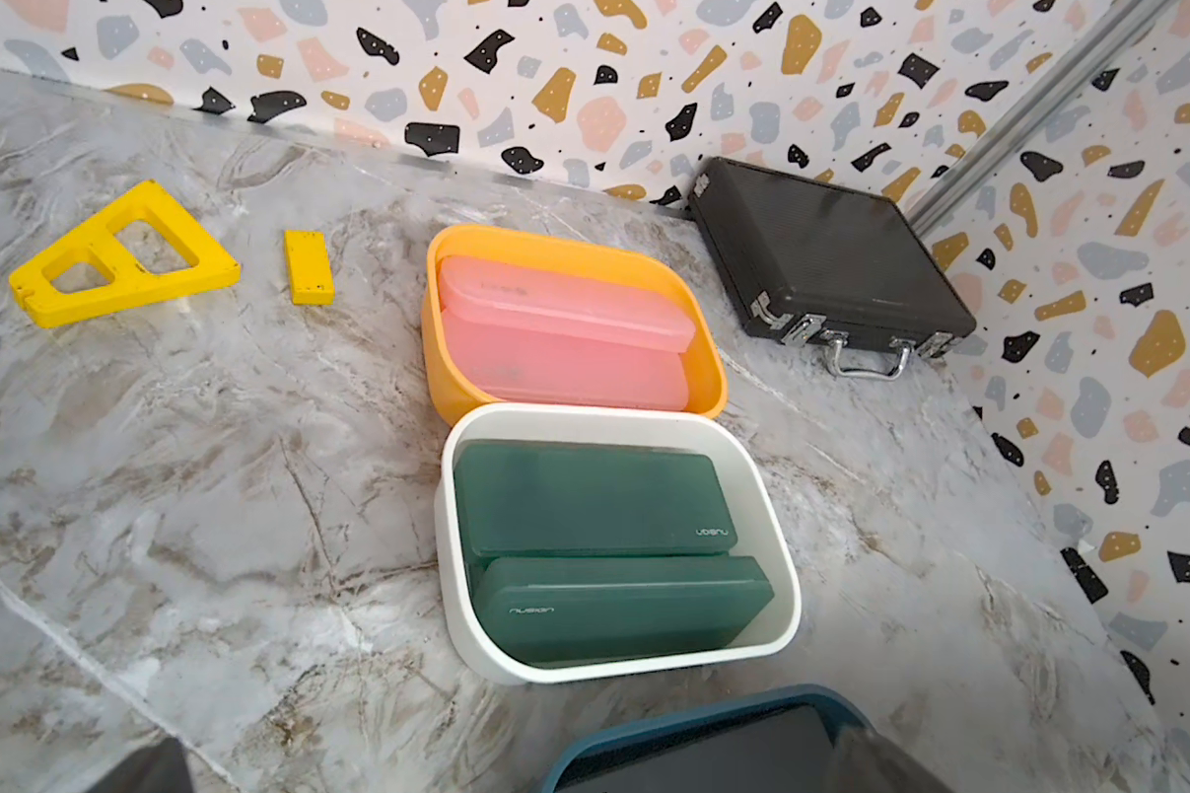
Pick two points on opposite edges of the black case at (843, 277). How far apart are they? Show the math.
True span: about 31.2 cm
Opposite edges: (708, 245), (965, 306)
Span in pixels = sqrt((965 - 708)^2 + (306 - 245)^2) = 264 px
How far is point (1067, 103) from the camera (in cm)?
76.8
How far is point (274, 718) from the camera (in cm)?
35.3
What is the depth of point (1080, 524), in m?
0.737
